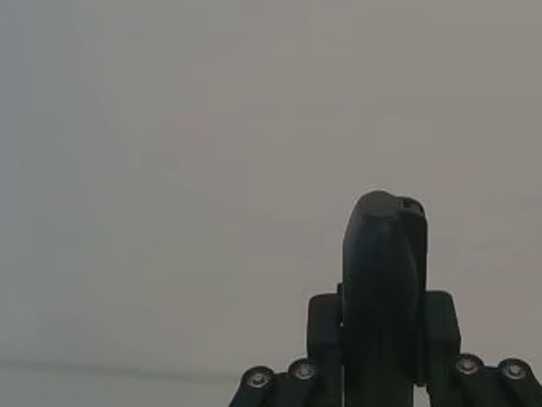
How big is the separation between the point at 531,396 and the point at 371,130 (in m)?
0.39

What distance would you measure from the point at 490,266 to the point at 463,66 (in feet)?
0.53

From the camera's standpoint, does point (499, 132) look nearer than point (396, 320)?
No

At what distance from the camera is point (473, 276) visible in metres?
0.52

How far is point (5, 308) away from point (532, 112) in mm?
556

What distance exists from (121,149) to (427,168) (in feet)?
0.91

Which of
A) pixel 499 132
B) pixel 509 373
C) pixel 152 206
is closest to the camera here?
pixel 509 373

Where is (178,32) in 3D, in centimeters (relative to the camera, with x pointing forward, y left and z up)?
(55.1, 7.5, 14.3)

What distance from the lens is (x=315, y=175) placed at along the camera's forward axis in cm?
54.7

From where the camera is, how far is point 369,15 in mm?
493

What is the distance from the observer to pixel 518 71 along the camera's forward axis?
46.1 cm

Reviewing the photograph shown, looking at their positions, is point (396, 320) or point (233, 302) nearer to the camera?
point (396, 320)

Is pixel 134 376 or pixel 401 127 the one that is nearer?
pixel 401 127

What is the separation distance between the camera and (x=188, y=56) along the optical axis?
1.820 feet

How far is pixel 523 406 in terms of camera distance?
134 millimetres

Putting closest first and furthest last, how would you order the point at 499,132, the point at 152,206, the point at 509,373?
the point at 509,373
the point at 499,132
the point at 152,206

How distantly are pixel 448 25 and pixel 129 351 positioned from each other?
0.44 metres

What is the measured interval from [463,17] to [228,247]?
288 millimetres

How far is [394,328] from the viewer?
153 millimetres

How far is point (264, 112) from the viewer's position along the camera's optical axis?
546 mm

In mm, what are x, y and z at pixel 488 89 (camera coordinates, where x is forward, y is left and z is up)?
(471, -164, 86)

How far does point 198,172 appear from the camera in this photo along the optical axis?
0.59 metres

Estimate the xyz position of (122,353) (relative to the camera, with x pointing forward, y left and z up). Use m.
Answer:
(0.677, 0.147, -0.151)
